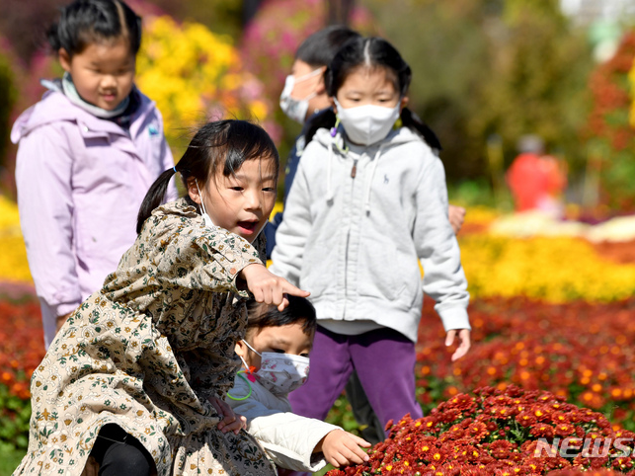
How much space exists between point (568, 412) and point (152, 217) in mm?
1497

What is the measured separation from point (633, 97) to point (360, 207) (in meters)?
31.1

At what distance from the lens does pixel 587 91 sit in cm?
4480

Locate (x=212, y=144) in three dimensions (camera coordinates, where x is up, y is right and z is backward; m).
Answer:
(0.25, -0.28, -4.24)

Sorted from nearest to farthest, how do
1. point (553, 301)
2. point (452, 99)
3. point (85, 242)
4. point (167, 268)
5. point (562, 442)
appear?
1. point (167, 268)
2. point (562, 442)
3. point (85, 242)
4. point (553, 301)
5. point (452, 99)

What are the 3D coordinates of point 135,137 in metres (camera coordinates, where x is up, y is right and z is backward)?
(0.39, -0.70, -6.16)

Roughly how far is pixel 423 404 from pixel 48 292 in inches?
138

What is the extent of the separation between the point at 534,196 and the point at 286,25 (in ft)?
30.4

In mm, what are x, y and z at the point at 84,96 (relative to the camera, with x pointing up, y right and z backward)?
(535, -879, -6040)

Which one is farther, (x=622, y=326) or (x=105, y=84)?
(x=622, y=326)

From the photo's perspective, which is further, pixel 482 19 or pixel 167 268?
pixel 482 19

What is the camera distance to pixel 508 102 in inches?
1821

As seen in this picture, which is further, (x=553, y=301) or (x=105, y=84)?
(x=553, y=301)

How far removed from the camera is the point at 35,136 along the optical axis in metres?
5.91

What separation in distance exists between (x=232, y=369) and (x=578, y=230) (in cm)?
2081

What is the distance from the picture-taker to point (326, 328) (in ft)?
19.6

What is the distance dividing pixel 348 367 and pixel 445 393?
8.91 ft

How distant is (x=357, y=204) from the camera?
5.95 m

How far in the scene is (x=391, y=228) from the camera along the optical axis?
5.90 meters

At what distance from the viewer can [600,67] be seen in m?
39.2

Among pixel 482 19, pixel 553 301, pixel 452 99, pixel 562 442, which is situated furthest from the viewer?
pixel 482 19

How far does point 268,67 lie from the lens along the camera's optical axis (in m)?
23.4

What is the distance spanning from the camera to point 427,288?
5916 mm
